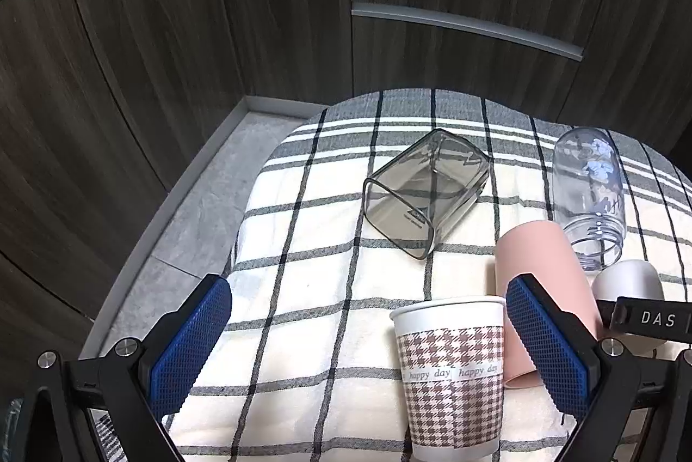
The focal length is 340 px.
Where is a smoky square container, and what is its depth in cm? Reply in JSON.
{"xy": [427, 194], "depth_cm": 23.3}
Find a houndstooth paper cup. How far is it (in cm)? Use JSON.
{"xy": [452, 374], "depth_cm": 14.8}
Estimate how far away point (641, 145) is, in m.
0.354
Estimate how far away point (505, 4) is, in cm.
64.2
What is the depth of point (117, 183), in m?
0.593
